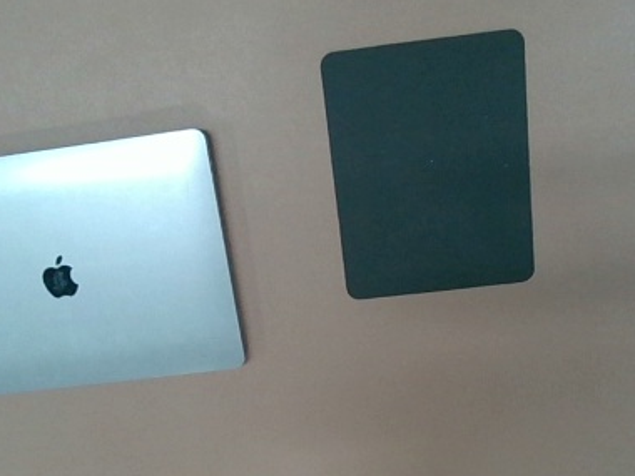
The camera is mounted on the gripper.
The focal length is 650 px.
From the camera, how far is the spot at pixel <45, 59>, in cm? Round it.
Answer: 55 centimetres
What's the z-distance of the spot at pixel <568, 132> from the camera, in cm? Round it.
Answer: 54 centimetres
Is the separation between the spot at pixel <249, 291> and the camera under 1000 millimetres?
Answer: yep
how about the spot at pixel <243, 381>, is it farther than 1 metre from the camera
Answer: nope
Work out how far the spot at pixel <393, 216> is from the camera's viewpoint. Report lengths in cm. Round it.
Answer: 56 centimetres
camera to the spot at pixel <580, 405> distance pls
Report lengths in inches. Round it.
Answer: 23 inches
